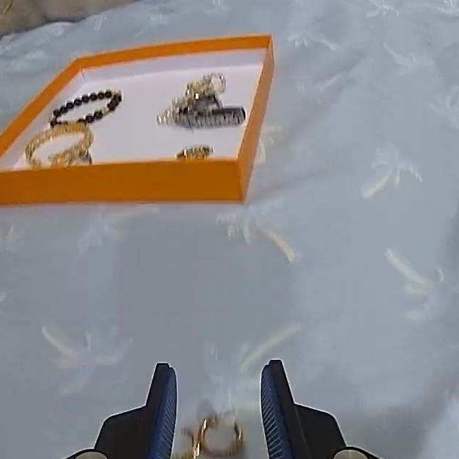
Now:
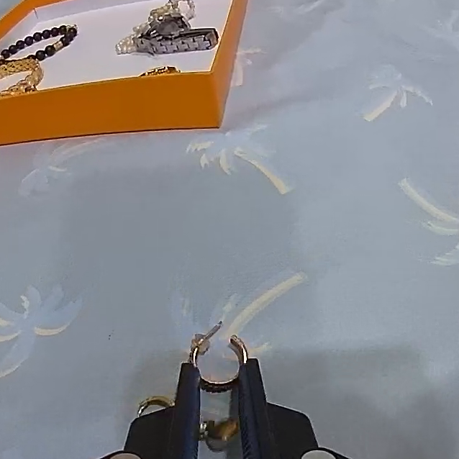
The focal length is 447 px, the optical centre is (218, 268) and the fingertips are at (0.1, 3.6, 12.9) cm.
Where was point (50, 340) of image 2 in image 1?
[107, 370]
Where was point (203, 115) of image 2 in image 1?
[231, 191]
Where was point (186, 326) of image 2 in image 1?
[214, 364]
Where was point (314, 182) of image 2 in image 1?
[317, 251]
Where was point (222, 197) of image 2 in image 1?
[243, 261]
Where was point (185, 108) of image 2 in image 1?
[215, 185]
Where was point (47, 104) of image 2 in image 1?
[101, 175]
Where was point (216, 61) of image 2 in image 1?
[243, 143]
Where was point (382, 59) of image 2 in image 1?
[385, 137]
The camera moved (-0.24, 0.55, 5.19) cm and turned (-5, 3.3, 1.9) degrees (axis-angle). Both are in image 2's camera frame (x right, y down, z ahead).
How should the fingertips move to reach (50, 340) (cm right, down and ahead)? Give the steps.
In image 1: (107, 370)
Lens distortion: too large to triangulate
Depth ≈ 14.8 cm
Right of the camera ≈ -5.9 cm
Down from the camera ≈ 2.5 cm
Offset = (right, down, depth) - fingertips = (-5.9, 2.5, 14.8) - (0.1, 3.6, 12.9) = (-6.0, -1.1, 1.9) cm
If I closed now, would that point be between the fingertips? no
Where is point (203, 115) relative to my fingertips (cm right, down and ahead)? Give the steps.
In image 1: (231, 191)
Lens distortion: too large to triangulate
Depth ≈ 20.3 cm
Right of the camera ≈ -0.7 cm
Down from the camera ≈ -7.3 cm
Offset = (right, down, depth) - fingertips = (-0.7, -7.3, 20.3) - (0.1, 3.6, 12.9) = (-0.8, -10.9, 7.4) cm
If I closed now, would that point be between the fingertips? no
